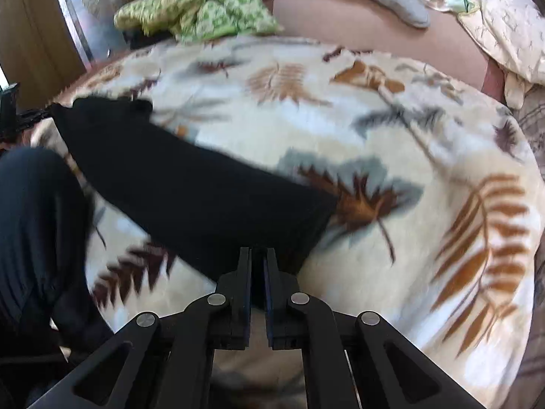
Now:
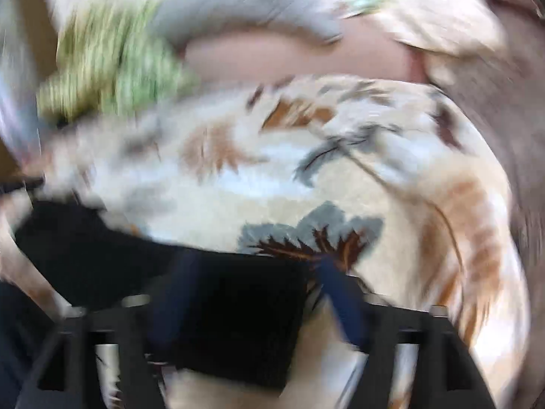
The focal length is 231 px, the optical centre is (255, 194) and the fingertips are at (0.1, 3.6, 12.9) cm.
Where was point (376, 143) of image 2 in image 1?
[435, 124]
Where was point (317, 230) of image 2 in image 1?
[358, 175]
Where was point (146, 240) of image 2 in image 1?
[187, 141]
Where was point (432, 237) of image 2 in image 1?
[465, 219]
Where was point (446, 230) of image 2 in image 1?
[480, 217]
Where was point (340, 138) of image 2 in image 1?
[404, 109]
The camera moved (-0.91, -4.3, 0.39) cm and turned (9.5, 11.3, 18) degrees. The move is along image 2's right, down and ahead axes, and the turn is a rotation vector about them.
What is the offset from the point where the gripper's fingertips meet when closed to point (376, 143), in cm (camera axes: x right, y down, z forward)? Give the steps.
In image 1: (435, 124)
Lens distortion: too large to triangulate
Depth by eye ≈ 27.3 cm
Right of the camera ≈ 16.3 cm
Down from the camera ≈ -6.8 cm
From the fingertips = (right, down, depth) − fingertips = (16.3, -6.8, 27.3) − (0.1, 3.6, 12.9) = (16.2, -10.4, 14.4) cm
Between the fingers? no
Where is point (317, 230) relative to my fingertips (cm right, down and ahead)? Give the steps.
In image 1: (358, 175)
Lens distortion: too large to triangulate
Depth by eye ≈ 22.5 cm
Right of the camera ≈ 6.3 cm
Down from the camera ≈ 3.7 cm
From the fingertips = (right, down, depth) − fingertips = (6.3, 3.7, 22.5) − (0.1, 3.6, 12.9) = (6.2, 0.1, 9.6) cm
Between the fingers? no
